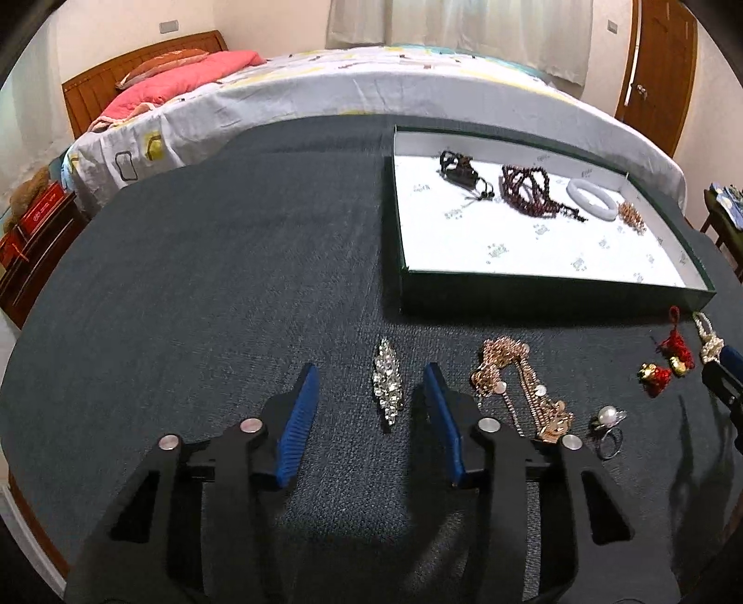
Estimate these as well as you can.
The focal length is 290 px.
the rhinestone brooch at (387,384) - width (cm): 1.3
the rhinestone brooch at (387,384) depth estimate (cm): 12.4
